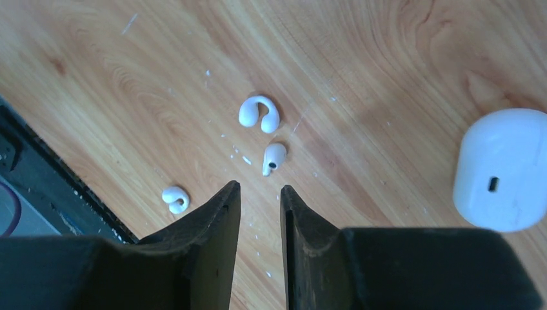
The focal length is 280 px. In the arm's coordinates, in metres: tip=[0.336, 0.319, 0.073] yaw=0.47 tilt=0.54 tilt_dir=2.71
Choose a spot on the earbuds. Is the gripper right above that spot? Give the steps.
Earbuds: at (260, 114)
Going straight down, the gripper lands at: (290, 145)
Gap right in the image ≈ -0.022 m
Gap up in the image ≈ 0.021 m
Image right, in the arm's axes = (cos(yaw), sin(yaw)) = (cos(0.47), sin(0.47)) = (0.892, 0.453)
Image up, in the arm's axes = (-sin(yaw), cos(yaw)) = (-0.453, 0.892)
Move = gap right × image right + gap up × image up = -0.022 × (0.892, 0.453) + 0.021 × (-0.453, 0.892) = (-0.029, 0.009) m
Target = tip + move = (0.336, 0.319) + (-0.029, 0.009) = (0.307, 0.328) m
Length of the move = √((-0.029)² + 0.009²) = 0.030 m
Lined up (within 0.02 m)? 0.030 ≥ 0.02, so no
